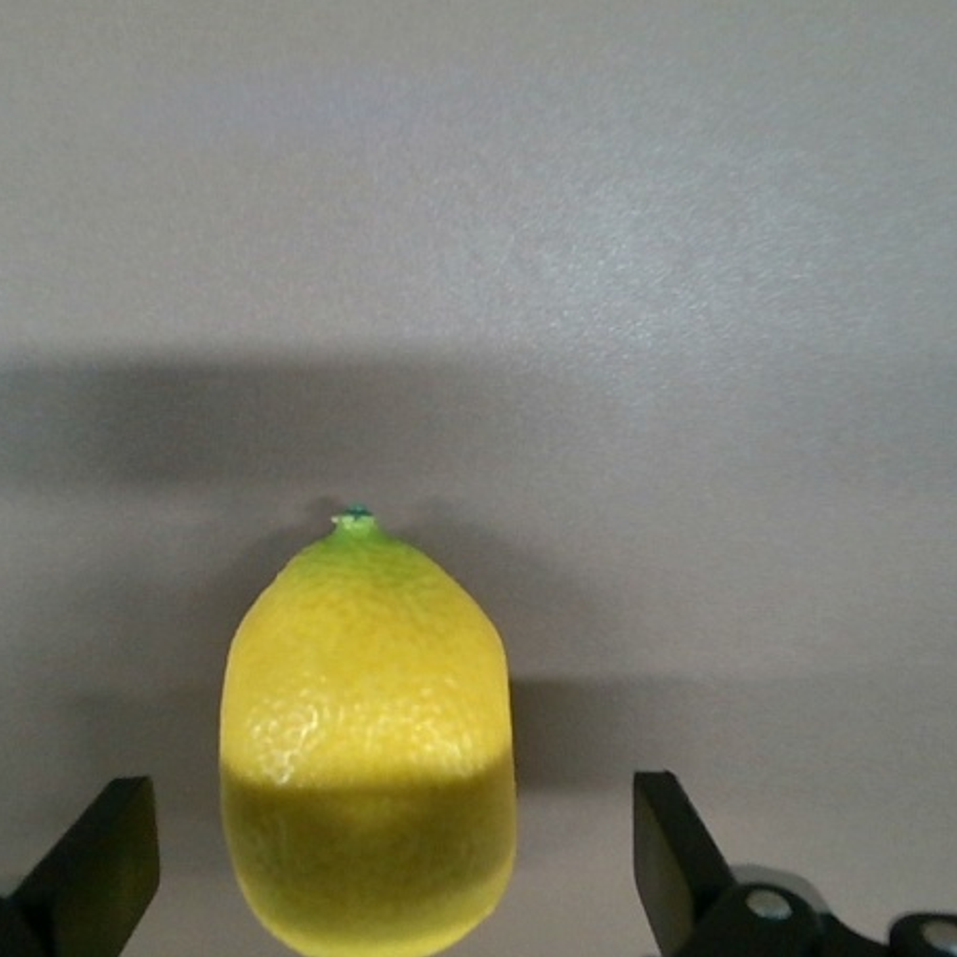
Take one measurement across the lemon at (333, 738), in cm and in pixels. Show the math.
True size ≈ 5.2 cm
Edges: (221, 745), (508, 728)
Size in the image = √((508 - 221)² + (745 - 728)²) = 288 px
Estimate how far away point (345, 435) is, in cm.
18.0
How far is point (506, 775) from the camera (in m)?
0.15
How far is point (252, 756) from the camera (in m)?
0.14
